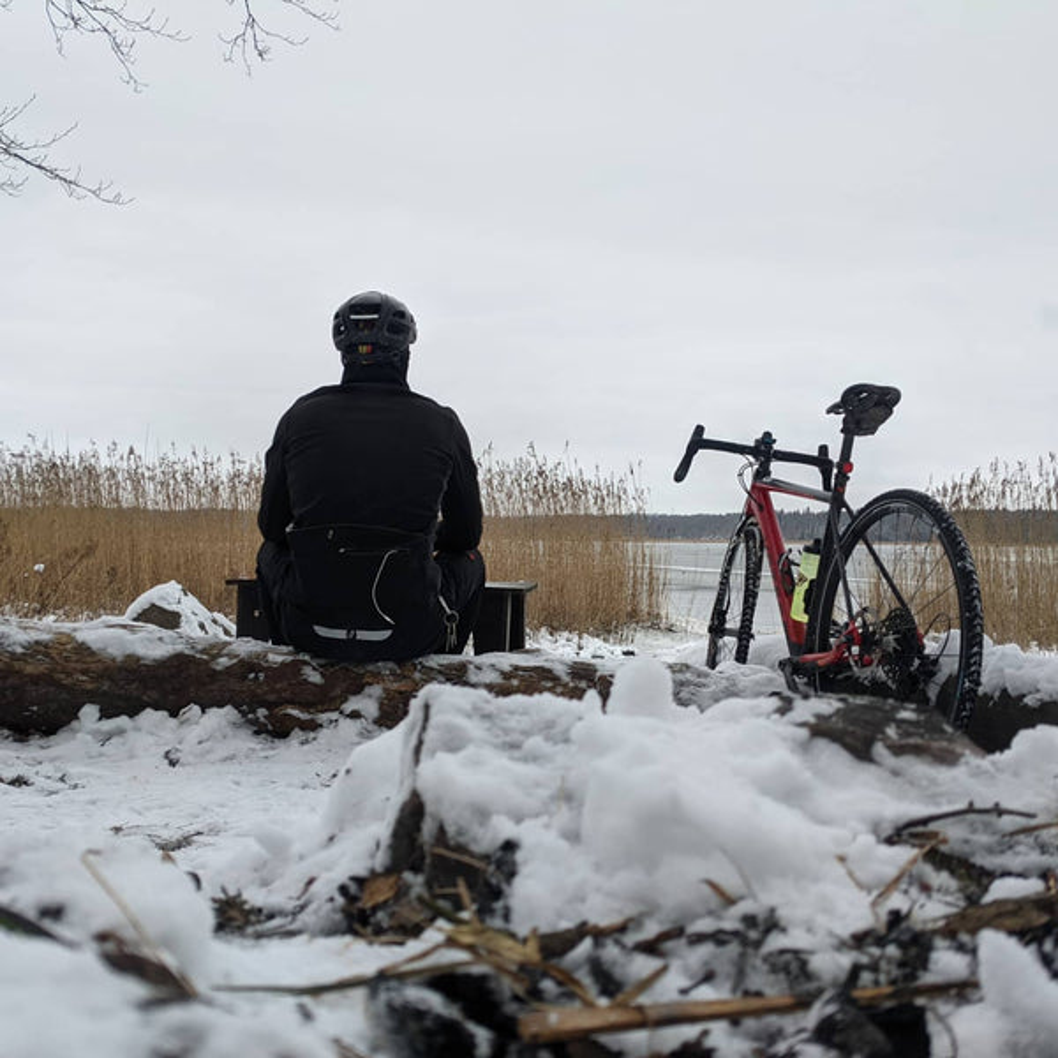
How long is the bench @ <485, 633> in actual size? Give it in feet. ~2.5ft
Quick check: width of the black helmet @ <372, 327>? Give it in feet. ~0.6ft
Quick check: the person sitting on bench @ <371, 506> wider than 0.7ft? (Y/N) Y
